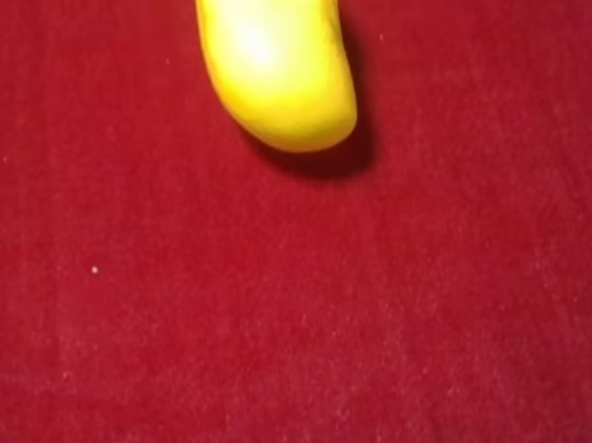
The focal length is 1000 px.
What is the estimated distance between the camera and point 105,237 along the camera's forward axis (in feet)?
1.447

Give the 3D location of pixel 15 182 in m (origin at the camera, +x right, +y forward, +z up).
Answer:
(-0.131, 0.461, 0.018)

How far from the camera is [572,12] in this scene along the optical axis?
0.505 m

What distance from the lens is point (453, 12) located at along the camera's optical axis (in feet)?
1.667

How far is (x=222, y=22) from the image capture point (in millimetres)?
428

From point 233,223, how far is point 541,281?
130 mm

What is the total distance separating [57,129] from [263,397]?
0.568 feet

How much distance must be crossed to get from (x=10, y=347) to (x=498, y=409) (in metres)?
0.195

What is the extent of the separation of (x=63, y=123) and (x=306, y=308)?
15.7cm

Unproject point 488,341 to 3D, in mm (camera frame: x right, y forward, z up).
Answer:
(75, 406, -46)

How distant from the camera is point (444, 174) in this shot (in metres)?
0.452

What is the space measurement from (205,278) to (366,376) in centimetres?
7.9

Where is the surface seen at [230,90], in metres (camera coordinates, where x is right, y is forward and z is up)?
(-0.028, 0.429, 0.056)

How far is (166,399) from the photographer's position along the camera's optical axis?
0.396 metres

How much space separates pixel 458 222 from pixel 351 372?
3.32 inches

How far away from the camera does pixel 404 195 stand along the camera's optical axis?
44.7 cm

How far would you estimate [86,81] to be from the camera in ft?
1.623

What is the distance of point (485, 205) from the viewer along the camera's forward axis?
0.442m
